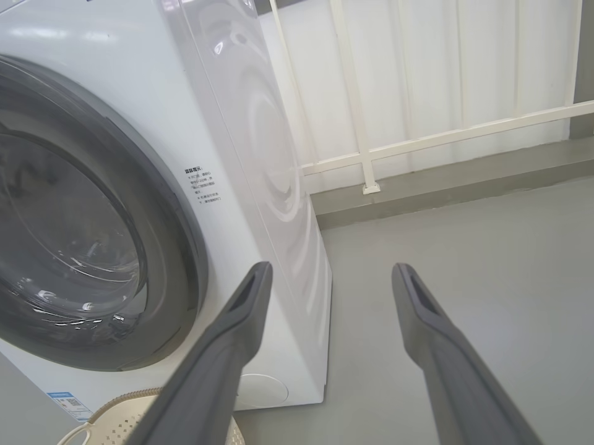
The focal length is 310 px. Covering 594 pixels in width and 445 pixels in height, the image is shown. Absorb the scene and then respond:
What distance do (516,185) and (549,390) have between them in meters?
0.86

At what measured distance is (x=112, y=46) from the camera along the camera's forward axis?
34.0cm

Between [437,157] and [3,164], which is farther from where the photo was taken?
[437,157]

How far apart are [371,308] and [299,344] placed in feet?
1.12

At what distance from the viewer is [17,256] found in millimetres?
524

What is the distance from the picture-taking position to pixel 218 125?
38.6cm

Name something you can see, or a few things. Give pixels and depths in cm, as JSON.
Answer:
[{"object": "white railing", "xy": [484, 128], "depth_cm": 117.6}]

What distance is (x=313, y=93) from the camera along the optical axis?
1241 millimetres

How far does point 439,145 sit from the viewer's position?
1309 millimetres

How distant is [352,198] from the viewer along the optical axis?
4.288ft

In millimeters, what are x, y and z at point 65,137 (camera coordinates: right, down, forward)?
(-260, -95, 363)

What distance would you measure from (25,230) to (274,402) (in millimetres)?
513

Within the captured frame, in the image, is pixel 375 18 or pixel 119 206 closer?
pixel 119 206

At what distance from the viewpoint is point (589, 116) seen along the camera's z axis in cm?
115.0

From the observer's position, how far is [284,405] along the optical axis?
1.886ft

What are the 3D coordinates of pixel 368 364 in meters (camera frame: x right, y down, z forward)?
(0.155, 0.312, 0.628)

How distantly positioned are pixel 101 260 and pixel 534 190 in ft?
4.40

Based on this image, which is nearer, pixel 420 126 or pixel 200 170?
pixel 200 170
